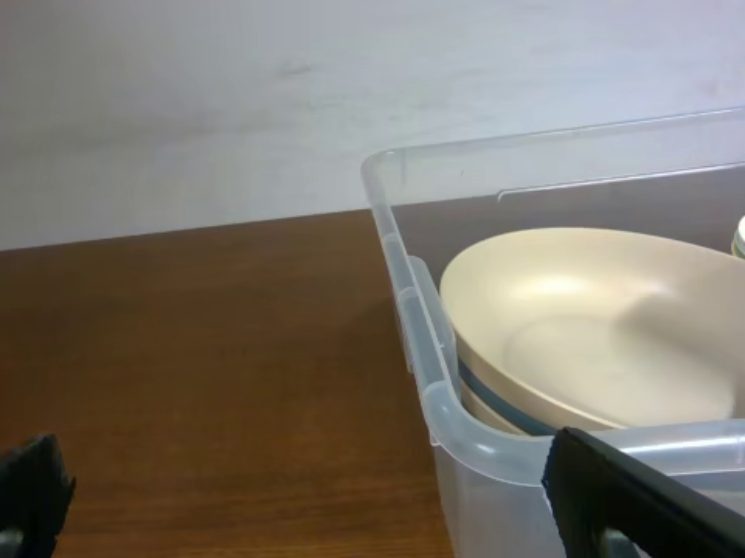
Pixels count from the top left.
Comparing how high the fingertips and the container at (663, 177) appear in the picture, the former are lower.
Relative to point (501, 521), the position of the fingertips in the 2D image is higher.
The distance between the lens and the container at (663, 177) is 36 centimetres.
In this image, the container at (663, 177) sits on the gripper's right.
